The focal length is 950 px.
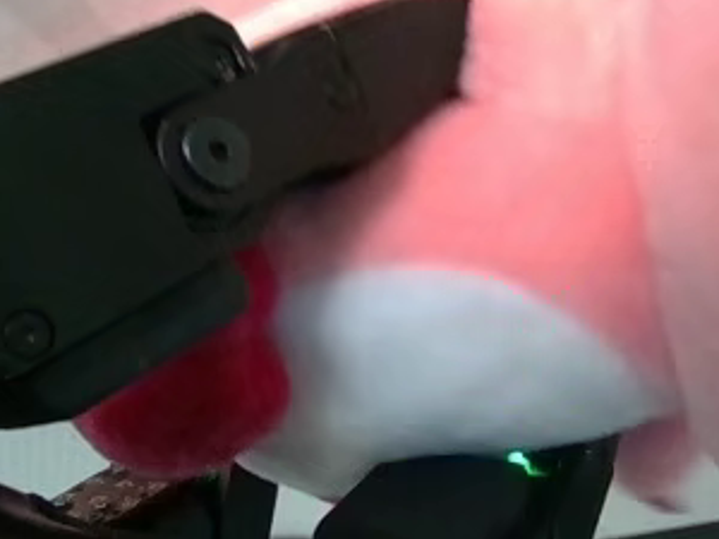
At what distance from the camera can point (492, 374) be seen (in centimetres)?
9.5

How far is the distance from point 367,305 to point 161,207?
0.025 metres

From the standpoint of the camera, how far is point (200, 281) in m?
0.083

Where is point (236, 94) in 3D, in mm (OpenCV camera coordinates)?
(-10, -14, 82)

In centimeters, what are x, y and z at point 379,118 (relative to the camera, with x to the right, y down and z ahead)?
(0.2, -1.4, 9.4)

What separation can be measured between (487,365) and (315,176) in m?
0.025

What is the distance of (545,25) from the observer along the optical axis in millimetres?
100

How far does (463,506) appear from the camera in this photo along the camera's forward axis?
10.3 cm

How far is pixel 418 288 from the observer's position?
94 mm

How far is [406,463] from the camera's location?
0.356 ft

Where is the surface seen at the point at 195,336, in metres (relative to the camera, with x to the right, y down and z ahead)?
(-0.014, 0.006, 0.084)

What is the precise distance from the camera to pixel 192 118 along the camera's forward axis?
8.0 cm

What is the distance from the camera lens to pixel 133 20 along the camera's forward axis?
155 millimetres

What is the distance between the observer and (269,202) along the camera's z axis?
87mm

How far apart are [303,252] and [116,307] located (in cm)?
2.6
